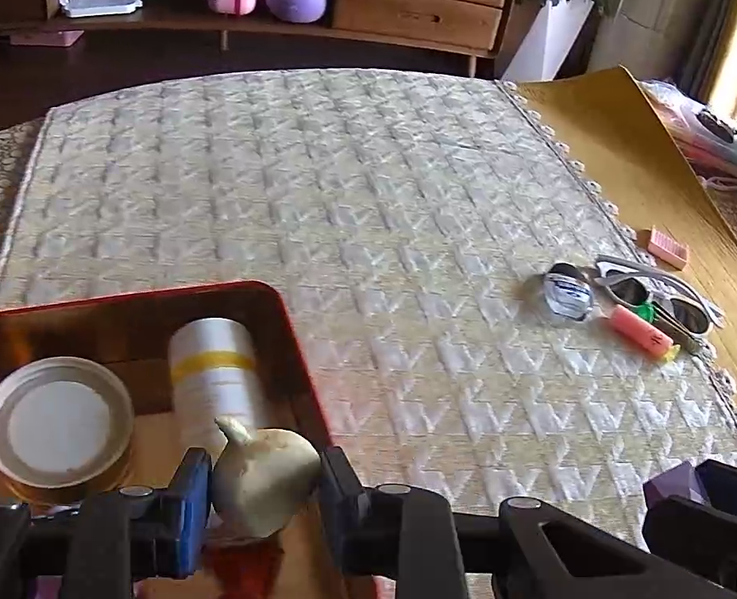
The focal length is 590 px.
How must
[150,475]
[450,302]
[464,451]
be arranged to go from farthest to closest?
[450,302]
[464,451]
[150,475]

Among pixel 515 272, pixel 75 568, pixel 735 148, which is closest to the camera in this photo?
pixel 75 568

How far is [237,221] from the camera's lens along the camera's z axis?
429 millimetres

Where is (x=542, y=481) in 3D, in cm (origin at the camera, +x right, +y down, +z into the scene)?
(10.3, 10.2, 32.2)

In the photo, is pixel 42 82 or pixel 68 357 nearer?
pixel 68 357

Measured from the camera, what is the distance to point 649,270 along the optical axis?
17.72 inches

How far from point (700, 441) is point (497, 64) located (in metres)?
1.679

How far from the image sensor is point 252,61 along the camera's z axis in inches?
65.58

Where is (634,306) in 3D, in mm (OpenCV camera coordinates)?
(219, 4, 455)

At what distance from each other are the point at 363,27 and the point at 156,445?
1.582m

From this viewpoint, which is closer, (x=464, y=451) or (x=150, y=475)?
(x=150, y=475)

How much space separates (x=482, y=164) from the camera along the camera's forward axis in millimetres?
554

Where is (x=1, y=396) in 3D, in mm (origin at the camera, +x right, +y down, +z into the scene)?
(-181, 48, 254)

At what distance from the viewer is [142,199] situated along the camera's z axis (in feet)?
1.407

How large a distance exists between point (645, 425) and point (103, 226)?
40.5cm

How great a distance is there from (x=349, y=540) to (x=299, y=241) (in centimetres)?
34.1

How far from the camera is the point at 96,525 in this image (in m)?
0.077

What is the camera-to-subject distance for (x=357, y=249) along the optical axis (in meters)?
0.431

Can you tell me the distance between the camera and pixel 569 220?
20.42 inches

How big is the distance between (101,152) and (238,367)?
0.297m

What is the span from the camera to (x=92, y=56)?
164.1 centimetres

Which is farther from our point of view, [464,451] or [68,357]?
[464,451]

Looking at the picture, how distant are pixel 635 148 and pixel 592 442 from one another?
0.444m
